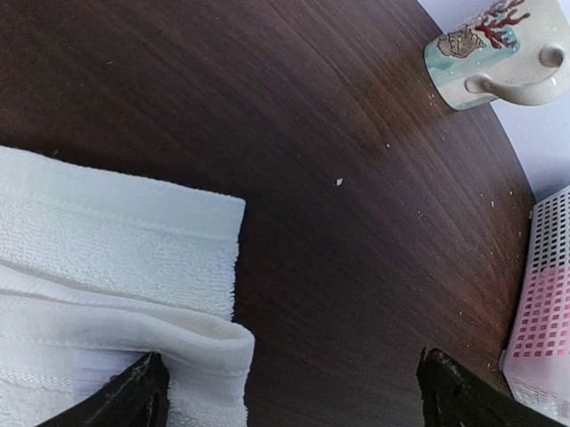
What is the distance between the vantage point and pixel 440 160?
219 mm

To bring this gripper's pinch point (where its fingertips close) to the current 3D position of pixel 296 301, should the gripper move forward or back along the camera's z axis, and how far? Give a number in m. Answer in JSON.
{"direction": "forward", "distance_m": 0.040}

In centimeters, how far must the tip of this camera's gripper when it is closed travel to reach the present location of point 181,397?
4.2

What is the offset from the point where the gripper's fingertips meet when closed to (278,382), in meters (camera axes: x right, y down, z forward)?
(-0.007, 0.022, 0.028)

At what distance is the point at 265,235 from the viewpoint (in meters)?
0.129

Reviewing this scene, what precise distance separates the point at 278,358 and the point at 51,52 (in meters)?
0.165

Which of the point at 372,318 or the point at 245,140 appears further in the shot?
the point at 372,318

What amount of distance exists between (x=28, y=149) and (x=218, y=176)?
7.9cm

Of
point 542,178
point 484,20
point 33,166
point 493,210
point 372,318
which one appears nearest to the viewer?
point 33,166

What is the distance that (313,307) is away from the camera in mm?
136

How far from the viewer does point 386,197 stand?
0.174m

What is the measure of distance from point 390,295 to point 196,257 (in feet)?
0.377

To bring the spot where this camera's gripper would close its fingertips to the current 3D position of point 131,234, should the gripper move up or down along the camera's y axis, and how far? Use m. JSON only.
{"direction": "up", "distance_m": 0.047}

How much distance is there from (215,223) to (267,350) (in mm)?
59

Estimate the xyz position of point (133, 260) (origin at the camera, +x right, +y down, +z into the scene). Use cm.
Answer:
(-5.3, 1.6, 9.2)

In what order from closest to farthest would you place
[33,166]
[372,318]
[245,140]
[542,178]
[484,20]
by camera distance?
[33,166]
[245,140]
[372,318]
[484,20]
[542,178]

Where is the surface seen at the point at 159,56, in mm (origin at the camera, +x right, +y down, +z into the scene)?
(-57, -68, 113)

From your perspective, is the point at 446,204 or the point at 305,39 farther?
the point at 446,204

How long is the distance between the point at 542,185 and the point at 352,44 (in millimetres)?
428

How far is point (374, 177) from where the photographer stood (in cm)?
17.1

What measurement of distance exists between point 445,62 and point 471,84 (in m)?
0.031

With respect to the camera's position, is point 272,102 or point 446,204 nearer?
point 272,102

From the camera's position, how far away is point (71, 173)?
0.281ft

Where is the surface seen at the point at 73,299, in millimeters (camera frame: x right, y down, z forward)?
(-70, 29, 78)

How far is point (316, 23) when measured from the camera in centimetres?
16.8

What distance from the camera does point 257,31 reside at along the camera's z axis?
14.3cm

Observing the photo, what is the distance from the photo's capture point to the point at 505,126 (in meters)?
0.345
